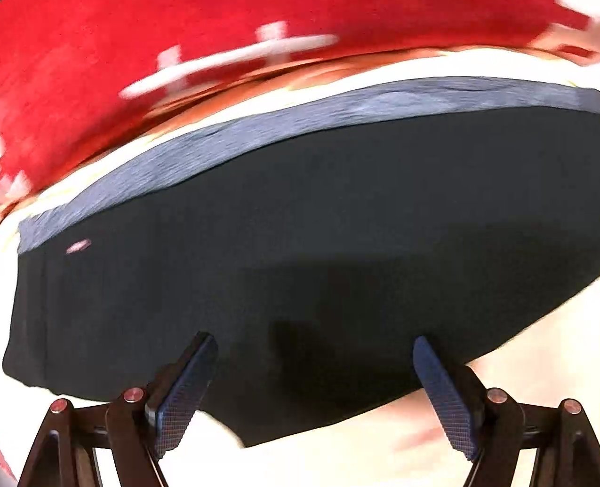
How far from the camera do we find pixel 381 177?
0.17 m

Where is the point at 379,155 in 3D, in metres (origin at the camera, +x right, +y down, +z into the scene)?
(0.050, -0.056, 0.173)

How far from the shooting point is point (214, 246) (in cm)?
17.9

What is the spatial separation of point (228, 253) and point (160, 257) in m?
0.05

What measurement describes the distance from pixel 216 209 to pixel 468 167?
16.8 cm

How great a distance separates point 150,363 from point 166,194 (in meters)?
0.12

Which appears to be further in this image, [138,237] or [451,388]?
[138,237]

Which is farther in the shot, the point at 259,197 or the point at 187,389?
the point at 259,197

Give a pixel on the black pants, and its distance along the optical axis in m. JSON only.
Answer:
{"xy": [322, 238], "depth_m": 0.167}

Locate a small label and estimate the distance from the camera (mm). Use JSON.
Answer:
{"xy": [78, 246], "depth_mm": 199}

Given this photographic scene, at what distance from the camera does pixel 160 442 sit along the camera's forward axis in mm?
61

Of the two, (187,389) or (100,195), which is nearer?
(187,389)

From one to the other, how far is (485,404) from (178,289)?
17.8 centimetres

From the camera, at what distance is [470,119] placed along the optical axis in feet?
0.56

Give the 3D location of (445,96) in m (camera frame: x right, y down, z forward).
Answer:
(0.102, -0.106, 0.169)

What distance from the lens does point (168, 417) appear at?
6.9 cm

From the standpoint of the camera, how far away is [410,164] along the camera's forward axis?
168 millimetres

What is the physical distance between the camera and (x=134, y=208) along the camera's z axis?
19.7 centimetres

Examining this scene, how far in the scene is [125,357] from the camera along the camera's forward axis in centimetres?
17.0
